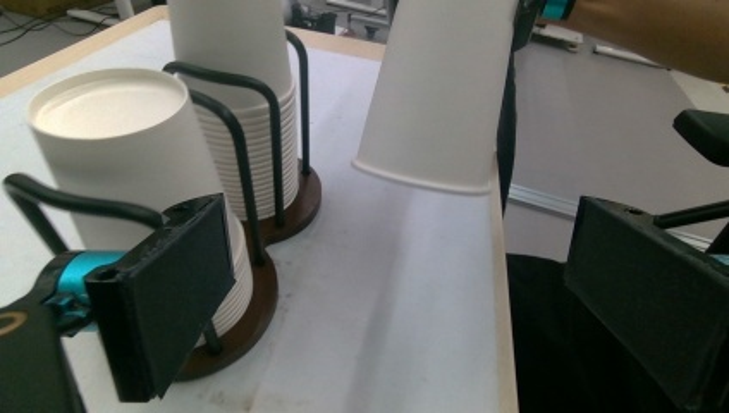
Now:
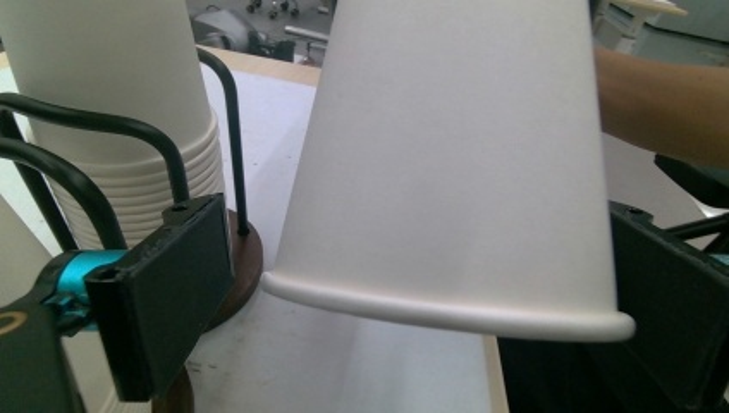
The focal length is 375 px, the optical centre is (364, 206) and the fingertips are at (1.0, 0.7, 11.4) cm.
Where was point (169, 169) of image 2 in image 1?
[270, 112]
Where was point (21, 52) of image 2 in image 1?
[179, 27]
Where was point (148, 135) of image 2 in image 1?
[261, 87]
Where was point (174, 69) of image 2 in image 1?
[272, 43]
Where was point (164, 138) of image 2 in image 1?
[268, 90]
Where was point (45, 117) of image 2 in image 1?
[197, 76]
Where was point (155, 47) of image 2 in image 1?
[263, 29]
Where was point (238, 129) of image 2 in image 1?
[307, 90]
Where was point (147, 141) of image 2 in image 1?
[260, 92]
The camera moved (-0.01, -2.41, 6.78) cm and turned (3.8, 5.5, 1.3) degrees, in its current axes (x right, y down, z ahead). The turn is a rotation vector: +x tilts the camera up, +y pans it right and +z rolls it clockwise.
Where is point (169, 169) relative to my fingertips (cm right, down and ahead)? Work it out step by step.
In image 1: (270, 112)
Lens distortion: small
Corrected for the turn = (270, 112) rotated by (-3.8, -5.5, -1.3) degrees = (230, 138)
Disparity in x = 230 - 169 = 61 px
Pixels from centre = 230 - 364 = -134 px
Depth = (focal length * move right - pixels from centre * move ahead) / disparity = (375 * (-0.01) - (-134) * 6.78) / 61 = (-3.75 - (-908.52)) / 61 = 904.77 / 61 = 14.8 cm
Right of the camera = (x - centre x) * depth / focal length = (169 - 364) * 14.8 / 375 = -7.7 cm
Down from the camera = (y - centre y) * depth / focal length = (169 - 206) * 14.8 / 375 = -1.5 cm
From the fingertips = (right, down, depth) - fingertips = (-7.7, -1.5, 14.8) - (1.0, 0.7, 11.4) = (-8.7, -2.2, 3.4) cm
Between the fingers? no
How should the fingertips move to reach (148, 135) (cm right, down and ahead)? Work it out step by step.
In image 1: (261, 87)
Lens distortion: small
Corrected for the turn = (261, 87) rotated by (-3.8, -5.5, -1.3) degrees = (221, 113)
Disparity in x = 221 - 148 = 73 px
Pixels from centre = 221 - 364 = -143 px
Depth = (focal length * move right - pixels from centre * move ahead) / disparity = (375 * (-0.01) - (-143) * 6.78) / 73 = (-3.75 - (-969.54)) / 73 = 965.79 / 73 = 13.2 cm
Right of the camera = (x - centre x) * depth / focal length = (148 - 364) * 13.2 / 375 = -7.6 cm
Down from the camera = (y - centre y) * depth / focal length = (135 - 206) * 13.2 / 375 = -2.5 cm
From the fingertips = (right, down, depth) - fingertips = (-7.6, -2.5, 13.2) - (1.0, 0.7, 11.4) = (-8.6, -3.2, 1.8) cm
Between the fingers? no
